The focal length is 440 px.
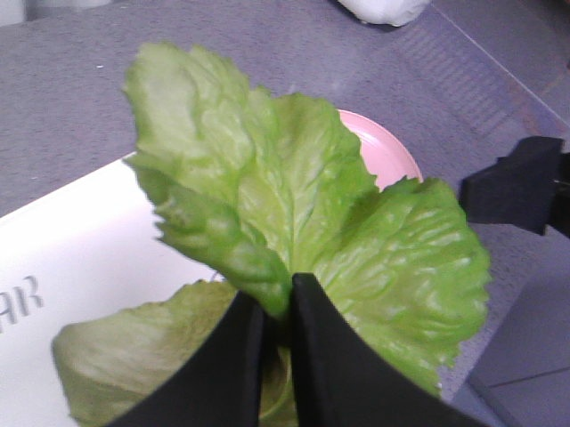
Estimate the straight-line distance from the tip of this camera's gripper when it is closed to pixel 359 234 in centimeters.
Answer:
4.4

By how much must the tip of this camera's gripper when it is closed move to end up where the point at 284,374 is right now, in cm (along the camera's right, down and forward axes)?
(0.2, 1.9, 0.1)

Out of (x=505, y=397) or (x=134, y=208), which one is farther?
(x=505, y=397)

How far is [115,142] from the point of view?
49.8cm

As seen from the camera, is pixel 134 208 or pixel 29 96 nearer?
pixel 134 208

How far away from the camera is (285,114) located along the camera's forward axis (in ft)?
0.53

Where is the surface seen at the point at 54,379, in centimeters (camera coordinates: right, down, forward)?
(-16.7, 14.0, 33.8)

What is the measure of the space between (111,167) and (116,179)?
0.01 metres

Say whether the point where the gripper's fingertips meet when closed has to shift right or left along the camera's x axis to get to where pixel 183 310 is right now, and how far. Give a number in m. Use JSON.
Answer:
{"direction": "left", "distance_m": 0.029}

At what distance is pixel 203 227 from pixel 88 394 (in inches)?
2.77

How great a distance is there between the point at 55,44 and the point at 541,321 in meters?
1.19

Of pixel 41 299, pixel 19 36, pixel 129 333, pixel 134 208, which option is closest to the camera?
pixel 129 333

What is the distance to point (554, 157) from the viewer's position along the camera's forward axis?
25.1 centimetres

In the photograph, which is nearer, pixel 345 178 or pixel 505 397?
pixel 345 178

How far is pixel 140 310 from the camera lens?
0.464 ft

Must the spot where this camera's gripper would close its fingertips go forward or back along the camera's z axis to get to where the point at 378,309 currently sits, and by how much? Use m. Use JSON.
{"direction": "forward", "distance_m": 0.024}

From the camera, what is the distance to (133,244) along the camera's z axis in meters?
0.44

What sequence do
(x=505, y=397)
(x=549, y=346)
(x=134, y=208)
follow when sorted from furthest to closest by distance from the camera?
(x=505, y=397) → (x=549, y=346) → (x=134, y=208)

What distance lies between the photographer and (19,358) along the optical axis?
1.161 feet

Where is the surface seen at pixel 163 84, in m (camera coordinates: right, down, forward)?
(-0.025, -0.025, 0.101)

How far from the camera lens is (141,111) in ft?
0.32

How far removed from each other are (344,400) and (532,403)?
1482 mm

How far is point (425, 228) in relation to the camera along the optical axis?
0.15m

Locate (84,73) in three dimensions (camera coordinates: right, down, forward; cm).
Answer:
(-23.3, -14.9, 54.4)

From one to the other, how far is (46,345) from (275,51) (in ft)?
1.70

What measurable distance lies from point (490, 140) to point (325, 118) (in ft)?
2.30

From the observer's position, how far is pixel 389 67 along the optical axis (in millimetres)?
779
